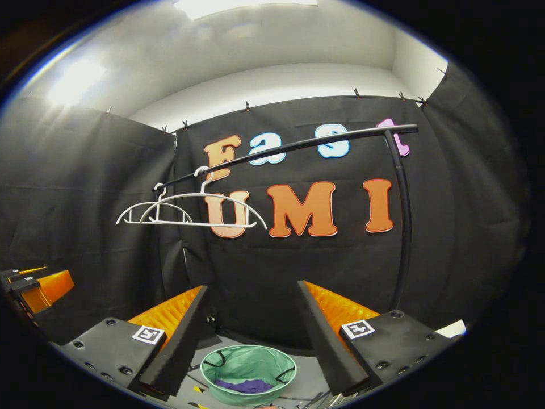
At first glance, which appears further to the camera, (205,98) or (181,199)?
(205,98)

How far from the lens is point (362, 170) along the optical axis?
0.910 m

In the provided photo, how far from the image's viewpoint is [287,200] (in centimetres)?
102.2

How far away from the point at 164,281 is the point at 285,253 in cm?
90.7

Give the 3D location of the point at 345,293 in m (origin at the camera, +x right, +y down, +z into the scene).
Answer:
(0.438, 0.569, 0.870)

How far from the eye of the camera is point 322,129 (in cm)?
101.2

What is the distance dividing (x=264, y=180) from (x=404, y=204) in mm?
880

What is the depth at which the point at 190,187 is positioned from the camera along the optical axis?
4.151ft

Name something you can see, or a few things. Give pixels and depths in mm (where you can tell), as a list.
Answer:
- green laundry hamper [224,363]
- purple clothes [244,386]
- rail [303,145]: 373 mm

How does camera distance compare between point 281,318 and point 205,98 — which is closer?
point 281,318

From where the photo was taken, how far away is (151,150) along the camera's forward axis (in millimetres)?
1142

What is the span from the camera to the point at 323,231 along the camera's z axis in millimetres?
945

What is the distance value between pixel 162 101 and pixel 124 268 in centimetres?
265.8

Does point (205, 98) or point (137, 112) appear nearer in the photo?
point (205, 98)

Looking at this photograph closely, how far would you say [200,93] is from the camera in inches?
70.28

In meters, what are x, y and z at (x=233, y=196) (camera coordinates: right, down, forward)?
(-0.245, -0.060, 1.132)

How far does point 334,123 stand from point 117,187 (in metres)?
1.462

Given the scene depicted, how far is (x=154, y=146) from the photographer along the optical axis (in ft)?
3.835
